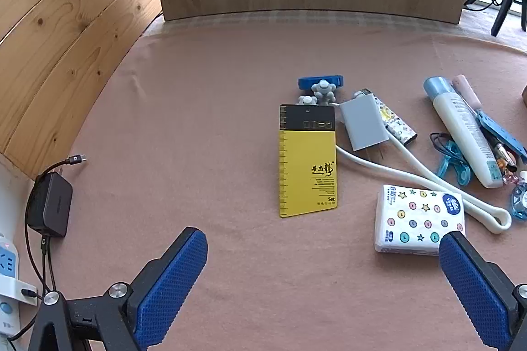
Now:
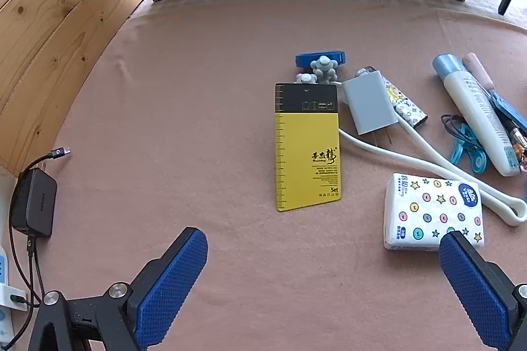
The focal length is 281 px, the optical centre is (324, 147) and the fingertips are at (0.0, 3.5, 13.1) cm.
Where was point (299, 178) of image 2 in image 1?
[300, 189]
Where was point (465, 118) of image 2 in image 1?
[452, 135]
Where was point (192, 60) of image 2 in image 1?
[203, 79]
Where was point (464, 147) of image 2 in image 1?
[450, 162]
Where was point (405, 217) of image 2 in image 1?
[393, 223]
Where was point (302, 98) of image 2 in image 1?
[304, 118]
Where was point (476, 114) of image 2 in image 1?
[462, 132]
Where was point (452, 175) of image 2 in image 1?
[437, 186]
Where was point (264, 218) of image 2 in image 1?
[267, 222]
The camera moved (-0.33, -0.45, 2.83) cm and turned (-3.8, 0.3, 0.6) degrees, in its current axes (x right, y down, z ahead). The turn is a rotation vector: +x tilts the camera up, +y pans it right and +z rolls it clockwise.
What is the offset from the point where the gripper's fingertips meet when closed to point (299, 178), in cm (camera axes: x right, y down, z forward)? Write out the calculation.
Match in image 1: (300, 189)
Lens distortion: small
Without the rotation = (300, 189) rotated by (3.8, -0.3, -0.6) degrees = (299, 170)
Shift in y = 170 - 178 = -8 px, too small to triangulate
Depth ≈ 21.5 cm
Right of the camera = (x - centre x) * depth / focal length = (299 - 324) * 21.5 / 281 = -1.9 cm
Down from the camera = (y - centre y) * depth / focal length = (178 - 147) * 21.5 / 281 = 2.4 cm
From the fingertips = (right, down, depth) - fingertips = (-1.9, 2.4, 21.5) - (0.0, 3.5, 13.1) = (-1.9, -1.1, 8.4) cm
Between the fingers? no
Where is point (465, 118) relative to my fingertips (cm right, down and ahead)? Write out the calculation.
Match in image 1: (452, 135)
Lens distortion: too large to triangulate
Depth ≈ 24.2 cm
Right of the camera ≈ 13.5 cm
Down from the camera ≈ -2.8 cm
From the fingertips = (right, down, depth) - fingertips = (13.5, -2.8, 24.2) - (0.0, 3.5, 13.1) = (13.5, -6.3, 11.1) cm
Between the fingers? no
